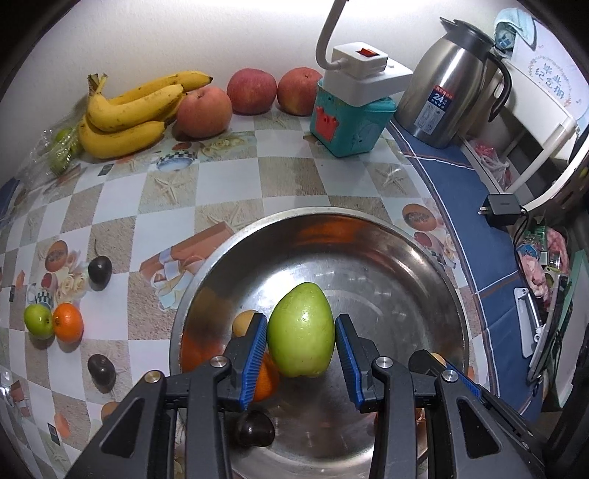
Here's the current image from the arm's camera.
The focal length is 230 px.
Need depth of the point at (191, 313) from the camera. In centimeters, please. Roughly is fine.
about 13 cm
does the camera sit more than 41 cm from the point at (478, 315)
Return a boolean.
false
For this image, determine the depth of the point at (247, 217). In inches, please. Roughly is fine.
about 8 in
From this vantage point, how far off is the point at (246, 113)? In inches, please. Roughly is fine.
about 11 in
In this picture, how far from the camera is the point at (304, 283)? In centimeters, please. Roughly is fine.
about 13 cm
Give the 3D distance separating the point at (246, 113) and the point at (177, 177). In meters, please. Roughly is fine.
about 0.15 m
